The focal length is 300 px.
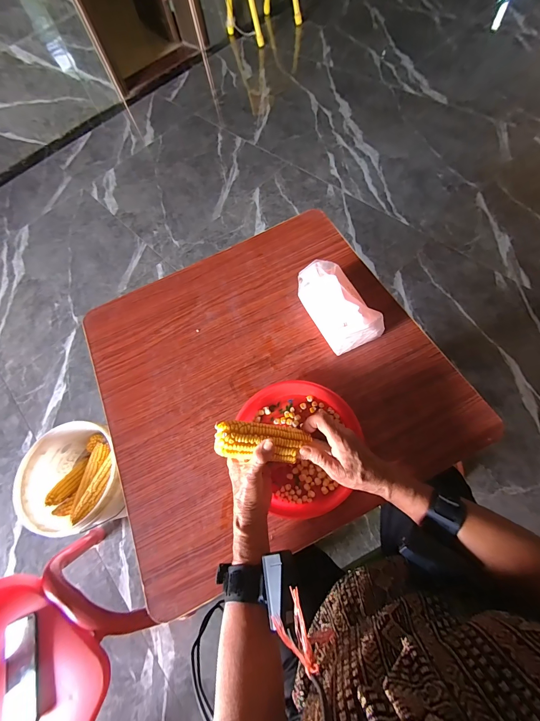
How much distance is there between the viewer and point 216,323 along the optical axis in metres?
0.604

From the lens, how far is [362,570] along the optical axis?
409 millimetres

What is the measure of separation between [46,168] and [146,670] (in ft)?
7.855

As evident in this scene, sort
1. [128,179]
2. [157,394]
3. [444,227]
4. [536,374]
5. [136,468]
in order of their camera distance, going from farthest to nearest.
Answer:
[128,179] > [444,227] > [536,374] > [157,394] > [136,468]

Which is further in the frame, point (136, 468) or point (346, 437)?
point (136, 468)

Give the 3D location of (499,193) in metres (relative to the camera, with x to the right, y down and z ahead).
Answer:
(1.091, -0.794, 1.412)

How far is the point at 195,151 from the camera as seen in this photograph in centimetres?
171.1

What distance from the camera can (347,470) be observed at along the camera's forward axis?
15.14 inches

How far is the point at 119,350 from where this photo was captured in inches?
23.52

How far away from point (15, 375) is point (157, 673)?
3.491 feet

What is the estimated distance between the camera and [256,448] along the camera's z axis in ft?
1.280

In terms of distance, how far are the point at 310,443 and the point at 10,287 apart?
1595mm

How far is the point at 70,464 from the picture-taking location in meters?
0.838

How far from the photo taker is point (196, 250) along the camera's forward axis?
53.34 inches

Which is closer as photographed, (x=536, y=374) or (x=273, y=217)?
(x=536, y=374)

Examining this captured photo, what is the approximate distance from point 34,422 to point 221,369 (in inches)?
34.87

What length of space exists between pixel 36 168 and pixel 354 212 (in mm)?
1892

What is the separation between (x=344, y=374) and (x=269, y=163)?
1502mm

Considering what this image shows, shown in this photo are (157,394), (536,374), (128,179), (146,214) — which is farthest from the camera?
(128,179)

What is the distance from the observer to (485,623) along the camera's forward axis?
252 millimetres

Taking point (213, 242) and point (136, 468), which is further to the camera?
point (213, 242)

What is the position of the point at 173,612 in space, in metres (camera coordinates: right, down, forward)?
(-0.131, 0.342, 0.403)

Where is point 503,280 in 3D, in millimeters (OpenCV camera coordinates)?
(941, -322, 1199)
